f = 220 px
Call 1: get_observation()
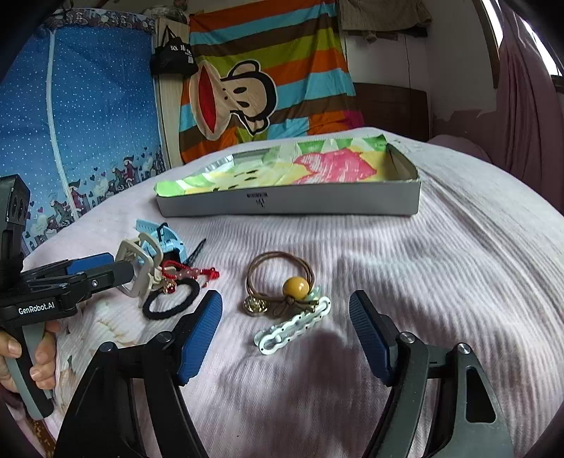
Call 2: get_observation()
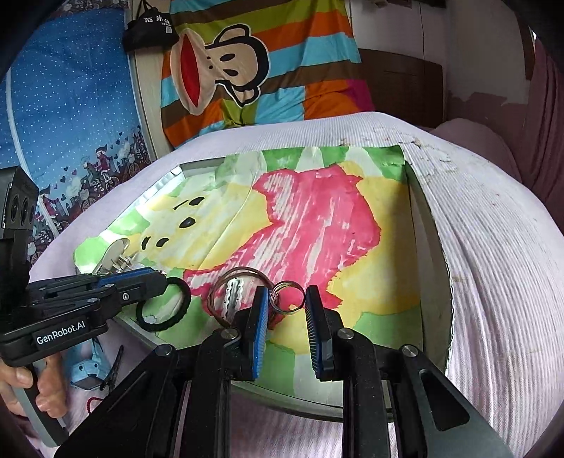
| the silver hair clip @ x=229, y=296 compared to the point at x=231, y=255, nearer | The silver hair clip @ x=229, y=296 |
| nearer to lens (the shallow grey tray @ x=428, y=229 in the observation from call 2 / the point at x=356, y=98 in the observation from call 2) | The shallow grey tray @ x=428, y=229 in the observation from call 2 |
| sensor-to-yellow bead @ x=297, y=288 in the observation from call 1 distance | 140 mm |
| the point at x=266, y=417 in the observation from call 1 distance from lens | 83 mm |
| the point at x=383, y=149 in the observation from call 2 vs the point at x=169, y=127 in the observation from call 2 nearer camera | The point at x=383, y=149 in the observation from call 2 |
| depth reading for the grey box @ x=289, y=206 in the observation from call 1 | 218 mm |
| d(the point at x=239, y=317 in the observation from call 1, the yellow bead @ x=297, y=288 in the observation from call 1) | 49 mm |
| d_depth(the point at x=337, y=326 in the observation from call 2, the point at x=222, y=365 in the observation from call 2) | 22 mm |
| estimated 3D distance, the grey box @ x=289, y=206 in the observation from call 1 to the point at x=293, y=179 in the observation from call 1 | 126 mm |
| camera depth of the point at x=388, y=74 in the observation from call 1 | 1195 mm |
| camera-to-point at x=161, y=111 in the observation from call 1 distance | 1116 mm |
